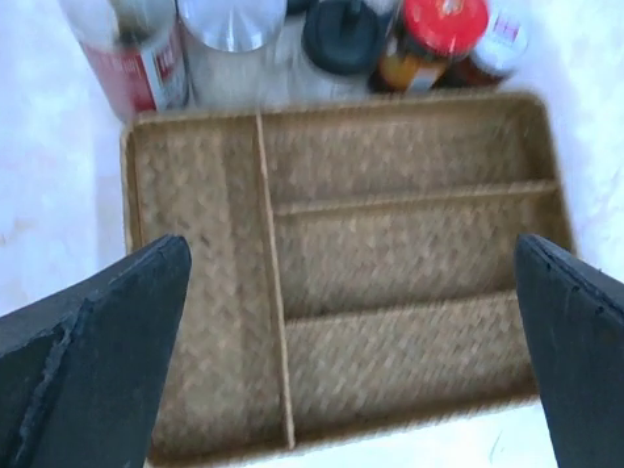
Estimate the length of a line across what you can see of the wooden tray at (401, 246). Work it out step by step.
Real span ≈ 26.7 cm
Edge pixels: (337, 105), (366, 434)
Apparent span = √((366 − 337)² + (434 − 105)²) = 330 px
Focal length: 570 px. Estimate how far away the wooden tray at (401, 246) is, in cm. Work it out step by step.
Distance from the camera = focal length × real span ÷ apparent span = 570 × 26.7 ÷ 330 = 46.1 cm
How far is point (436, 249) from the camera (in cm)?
50.9
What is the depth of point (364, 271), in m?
0.491
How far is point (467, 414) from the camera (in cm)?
45.3
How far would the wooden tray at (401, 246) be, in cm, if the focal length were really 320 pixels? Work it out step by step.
Distance from the camera = focal length × real span ÷ apparent span = 320 × 26.7 ÷ 330 = 25.9 cm
